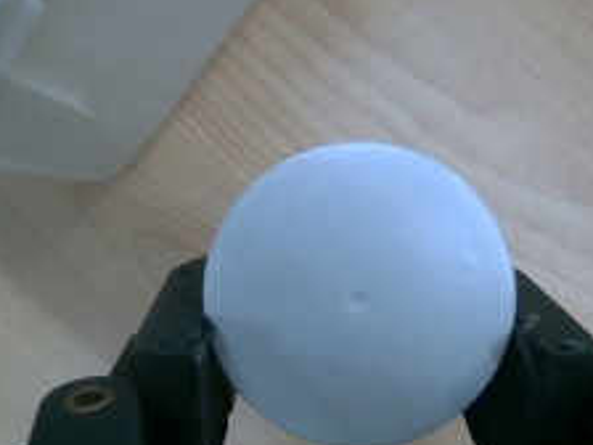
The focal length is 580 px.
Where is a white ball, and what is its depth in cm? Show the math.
Pixel: (361, 279)
Edges: (205, 295), (514, 295)
Span in the image = 514 - 205 = 309 px
Physical span ≈ 4.4 cm
Depth = focal length × physical span / span in the image = 580 × 4.4 / 309 = 8.3 cm
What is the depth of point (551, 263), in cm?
20.7
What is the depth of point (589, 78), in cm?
20.2
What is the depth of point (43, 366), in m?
0.226
